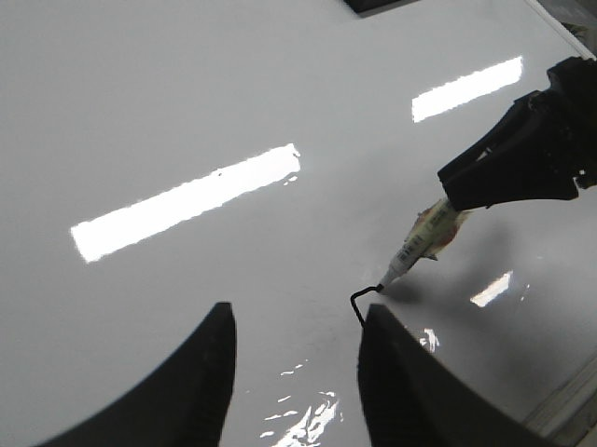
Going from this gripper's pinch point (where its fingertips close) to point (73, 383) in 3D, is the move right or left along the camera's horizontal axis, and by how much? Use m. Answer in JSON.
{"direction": "left", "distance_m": 0.131}

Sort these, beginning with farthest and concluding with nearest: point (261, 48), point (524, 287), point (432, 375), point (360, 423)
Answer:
point (261, 48) > point (524, 287) > point (360, 423) > point (432, 375)

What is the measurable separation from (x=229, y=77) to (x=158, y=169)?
121 millimetres

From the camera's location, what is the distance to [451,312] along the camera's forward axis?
363 millimetres

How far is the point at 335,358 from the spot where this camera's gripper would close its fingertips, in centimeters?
21.6

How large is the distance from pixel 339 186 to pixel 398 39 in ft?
0.755

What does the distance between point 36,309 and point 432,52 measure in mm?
465

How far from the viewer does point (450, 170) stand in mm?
307

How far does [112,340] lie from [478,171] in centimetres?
25.2

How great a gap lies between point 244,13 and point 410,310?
0.334m

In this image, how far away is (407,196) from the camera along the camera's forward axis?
0.410m

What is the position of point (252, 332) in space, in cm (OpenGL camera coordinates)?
(-3.1, -8.7, -31.1)

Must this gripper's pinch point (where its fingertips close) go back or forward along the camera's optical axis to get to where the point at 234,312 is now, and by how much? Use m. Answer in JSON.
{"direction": "forward", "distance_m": 0.199}

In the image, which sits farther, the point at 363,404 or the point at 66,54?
the point at 66,54

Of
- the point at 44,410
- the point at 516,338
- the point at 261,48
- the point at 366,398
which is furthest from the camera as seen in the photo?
the point at 261,48

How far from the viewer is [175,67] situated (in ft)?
1.351

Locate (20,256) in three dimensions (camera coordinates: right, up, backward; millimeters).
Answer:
(-178, -33, -298)

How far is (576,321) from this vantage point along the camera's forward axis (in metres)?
0.393

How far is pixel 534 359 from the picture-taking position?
36.3cm

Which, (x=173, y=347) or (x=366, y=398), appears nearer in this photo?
(x=366, y=398)

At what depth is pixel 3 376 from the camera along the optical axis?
263 millimetres

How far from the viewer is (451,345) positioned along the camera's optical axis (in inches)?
13.71

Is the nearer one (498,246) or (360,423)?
(360,423)

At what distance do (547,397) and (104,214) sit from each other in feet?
1.157

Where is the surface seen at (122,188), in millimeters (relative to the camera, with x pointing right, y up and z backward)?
(-129, 12, -339)

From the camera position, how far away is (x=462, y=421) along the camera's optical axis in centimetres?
6.8

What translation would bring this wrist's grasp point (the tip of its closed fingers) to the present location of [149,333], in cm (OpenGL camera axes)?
(-9.5, -4.9, -17.8)
